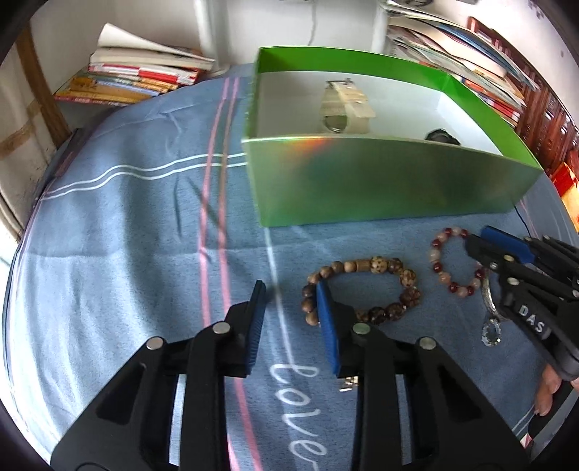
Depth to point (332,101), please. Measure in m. 0.176 m.
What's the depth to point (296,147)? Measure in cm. 9.4 cm.
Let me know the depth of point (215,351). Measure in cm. 6.5 cm.
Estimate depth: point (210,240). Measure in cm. 14.8 cm.
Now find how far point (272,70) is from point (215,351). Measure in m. 0.281 m.
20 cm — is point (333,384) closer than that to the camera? Yes.
